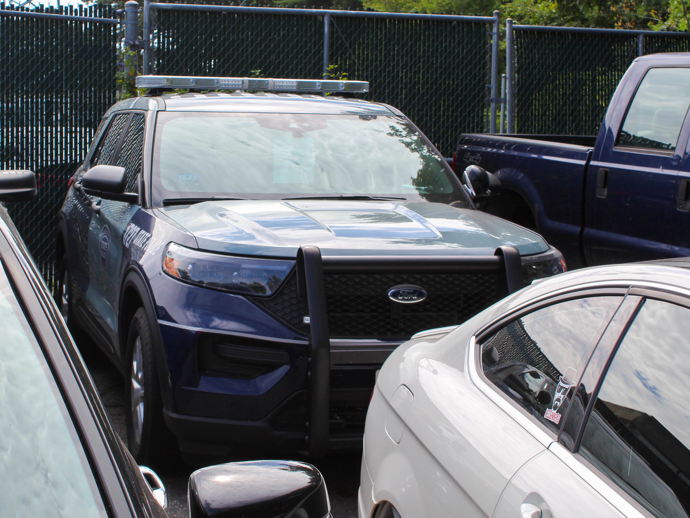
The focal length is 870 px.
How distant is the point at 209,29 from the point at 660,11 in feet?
29.0

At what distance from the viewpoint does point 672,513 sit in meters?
1.69

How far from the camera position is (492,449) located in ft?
7.16

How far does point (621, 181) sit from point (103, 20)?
5.62 metres

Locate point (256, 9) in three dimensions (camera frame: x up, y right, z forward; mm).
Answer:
(2608, -926, 9083)

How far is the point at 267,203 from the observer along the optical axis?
15.3 feet

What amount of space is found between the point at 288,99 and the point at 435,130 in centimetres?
464

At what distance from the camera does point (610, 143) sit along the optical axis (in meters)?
6.15

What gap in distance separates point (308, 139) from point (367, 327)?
1.77 m

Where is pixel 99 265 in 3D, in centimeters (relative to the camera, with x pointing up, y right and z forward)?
(-4, -148, 518)

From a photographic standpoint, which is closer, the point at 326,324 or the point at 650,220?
the point at 326,324

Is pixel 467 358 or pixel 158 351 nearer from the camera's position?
pixel 467 358

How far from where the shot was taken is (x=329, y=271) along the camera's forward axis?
12.2 ft

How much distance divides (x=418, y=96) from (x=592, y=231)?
4.24 m

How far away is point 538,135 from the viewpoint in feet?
28.6

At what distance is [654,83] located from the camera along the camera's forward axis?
237 inches

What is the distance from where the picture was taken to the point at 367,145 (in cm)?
534

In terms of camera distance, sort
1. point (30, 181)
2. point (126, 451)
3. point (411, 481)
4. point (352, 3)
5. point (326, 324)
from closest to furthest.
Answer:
point (126, 451) < point (411, 481) < point (326, 324) < point (30, 181) < point (352, 3)

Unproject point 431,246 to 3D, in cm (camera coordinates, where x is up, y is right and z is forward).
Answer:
(6, 39, 394)

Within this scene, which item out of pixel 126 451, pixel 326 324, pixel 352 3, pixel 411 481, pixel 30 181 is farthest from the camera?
pixel 352 3

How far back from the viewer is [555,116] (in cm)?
1053

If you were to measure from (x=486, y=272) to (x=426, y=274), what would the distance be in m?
0.27

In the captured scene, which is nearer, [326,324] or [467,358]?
[467,358]
